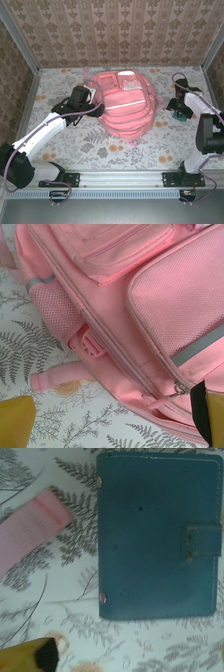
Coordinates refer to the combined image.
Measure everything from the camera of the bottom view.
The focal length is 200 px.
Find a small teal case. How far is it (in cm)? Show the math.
Pixel: (158, 534)
Opposite edges: (98, 536), (221, 536)
Span in the image = 221 - 98 = 123 px
Physical span ~ 7.9 cm
Distance from the camera = focal length * physical span / span in the image = 200 * 7.9 / 123 = 12.8 cm
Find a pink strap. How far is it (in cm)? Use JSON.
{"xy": [18, 545], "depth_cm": 13.5}
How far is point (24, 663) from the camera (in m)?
0.069
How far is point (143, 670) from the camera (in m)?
0.161
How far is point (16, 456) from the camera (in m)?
0.128
